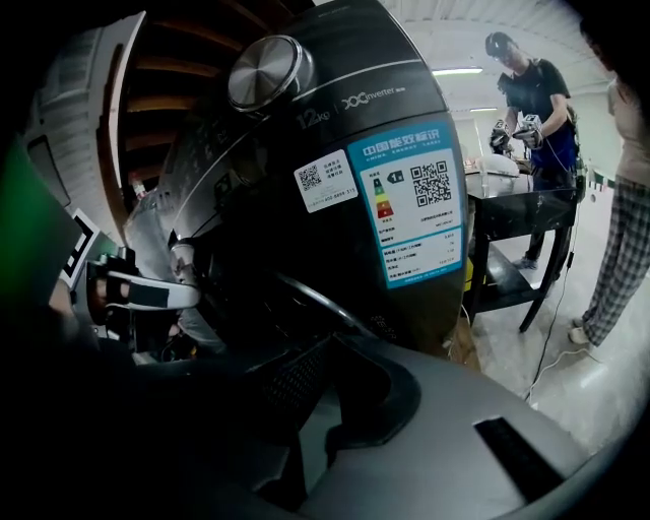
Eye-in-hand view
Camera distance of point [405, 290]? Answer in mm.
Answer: around 124 millimetres
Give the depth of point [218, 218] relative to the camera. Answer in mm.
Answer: around 141 millimetres
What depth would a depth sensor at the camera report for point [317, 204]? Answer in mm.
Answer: around 106 millimetres
